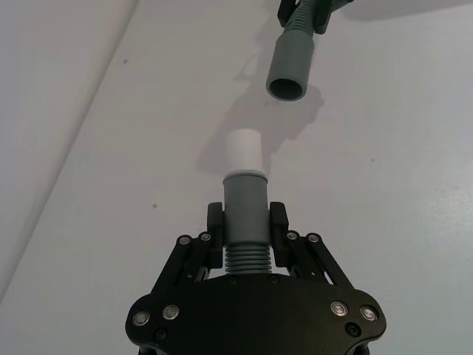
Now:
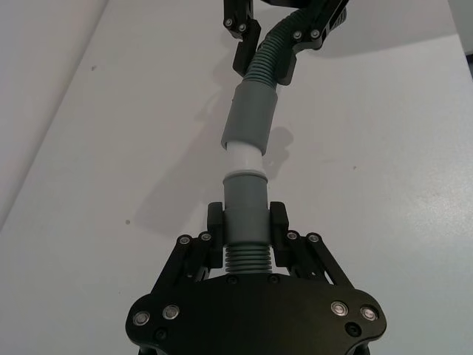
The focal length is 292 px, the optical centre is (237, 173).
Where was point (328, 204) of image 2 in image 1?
[343, 196]
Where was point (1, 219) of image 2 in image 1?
[43, 201]
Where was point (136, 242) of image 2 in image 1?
[160, 225]
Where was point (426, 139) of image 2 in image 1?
[449, 133]
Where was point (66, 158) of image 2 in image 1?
[99, 147]
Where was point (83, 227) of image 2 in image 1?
[113, 210]
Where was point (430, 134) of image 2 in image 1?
[453, 129]
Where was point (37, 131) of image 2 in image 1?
[74, 121]
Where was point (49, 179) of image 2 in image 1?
[84, 166]
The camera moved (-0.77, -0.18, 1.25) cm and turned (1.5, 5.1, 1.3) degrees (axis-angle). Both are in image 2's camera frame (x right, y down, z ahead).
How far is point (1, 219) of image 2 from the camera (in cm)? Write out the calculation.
Match in image 1: (43, 201)
Lens distortion: small
Without the rotation = (43, 201) rotated by (-1.5, -5.1, -1.3) degrees = (3, 216)
Shift in y = 216 - 219 = -3 px, too small to triangulate
Depth by eye ≈ 31.1 cm
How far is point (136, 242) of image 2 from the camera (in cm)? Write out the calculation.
Match in image 1: (160, 225)
Lens distortion: small
Without the rotation = (160, 225) rotated by (-1.5, -5.1, -1.3) degrees = (132, 237)
Shift in y = 237 - 242 = -5 px, too small to triangulate
Depth by eye ≈ 27.3 cm
